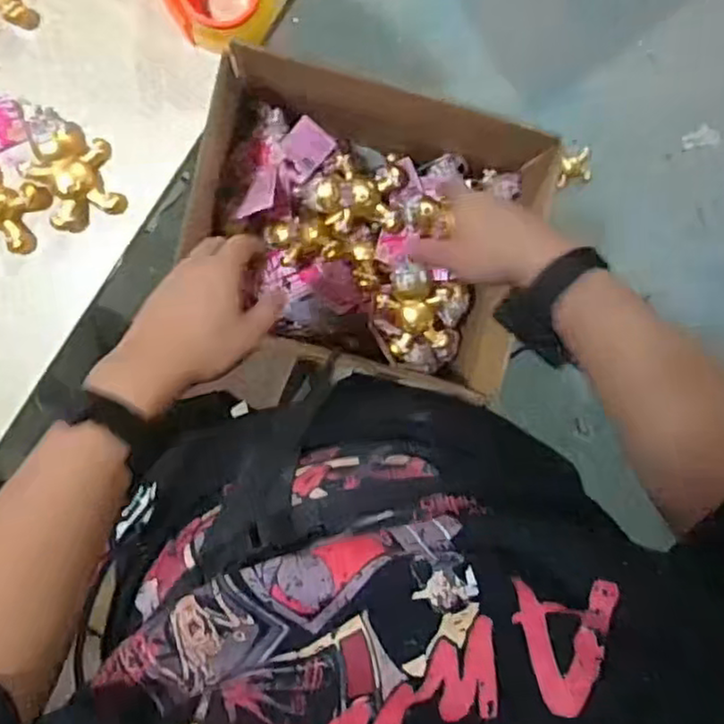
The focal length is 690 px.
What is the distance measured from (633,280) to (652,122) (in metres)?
0.36

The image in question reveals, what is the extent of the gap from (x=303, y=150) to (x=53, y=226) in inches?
10.58

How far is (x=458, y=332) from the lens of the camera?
867 mm

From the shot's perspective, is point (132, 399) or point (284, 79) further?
point (284, 79)

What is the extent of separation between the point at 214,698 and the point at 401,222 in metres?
0.58

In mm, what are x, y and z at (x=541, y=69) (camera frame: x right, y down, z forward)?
(405, -661, 1563)

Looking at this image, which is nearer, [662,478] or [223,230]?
[662,478]

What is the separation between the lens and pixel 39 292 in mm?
736

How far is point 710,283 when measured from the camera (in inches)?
59.66

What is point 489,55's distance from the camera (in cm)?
157.6

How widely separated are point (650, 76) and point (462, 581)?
149.7 cm

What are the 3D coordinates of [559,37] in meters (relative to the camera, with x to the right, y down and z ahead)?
(0.435, -0.715, 1.522)

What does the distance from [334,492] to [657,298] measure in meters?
1.41

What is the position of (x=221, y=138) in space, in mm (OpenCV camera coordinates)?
(-140, -223, 690)

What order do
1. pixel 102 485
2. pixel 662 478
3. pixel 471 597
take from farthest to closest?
pixel 662 478 → pixel 102 485 → pixel 471 597

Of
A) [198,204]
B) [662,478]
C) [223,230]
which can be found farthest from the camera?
[223,230]

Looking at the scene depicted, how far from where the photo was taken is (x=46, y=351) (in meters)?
0.75

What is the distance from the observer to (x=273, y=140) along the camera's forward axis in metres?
0.73

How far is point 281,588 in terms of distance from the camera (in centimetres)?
30.3

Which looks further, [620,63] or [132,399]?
[620,63]

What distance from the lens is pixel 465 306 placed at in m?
0.81

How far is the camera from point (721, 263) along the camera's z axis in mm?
1472

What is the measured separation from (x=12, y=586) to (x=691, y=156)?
149.4cm
